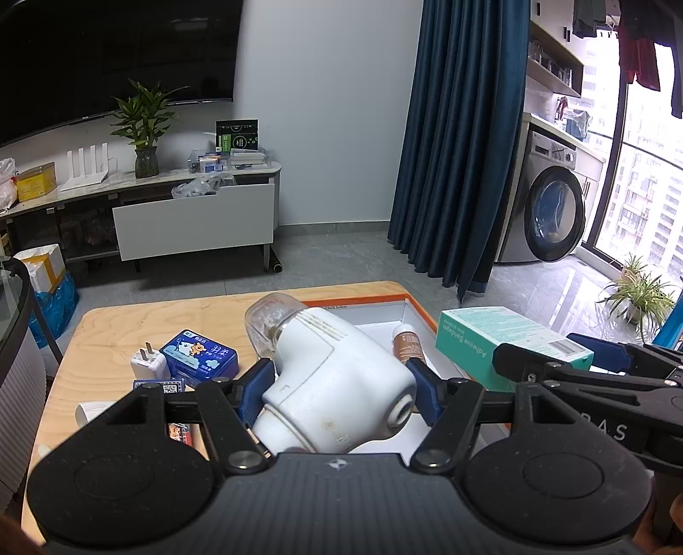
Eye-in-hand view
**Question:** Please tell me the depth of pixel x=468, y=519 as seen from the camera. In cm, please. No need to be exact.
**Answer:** 4

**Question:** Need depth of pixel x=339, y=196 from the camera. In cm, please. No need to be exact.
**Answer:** 171

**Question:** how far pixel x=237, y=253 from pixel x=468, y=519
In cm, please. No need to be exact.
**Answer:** 156

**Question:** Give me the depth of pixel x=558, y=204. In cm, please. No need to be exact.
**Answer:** 138

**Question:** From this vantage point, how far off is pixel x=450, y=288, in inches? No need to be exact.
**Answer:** 56

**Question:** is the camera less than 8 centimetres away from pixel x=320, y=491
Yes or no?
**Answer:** yes

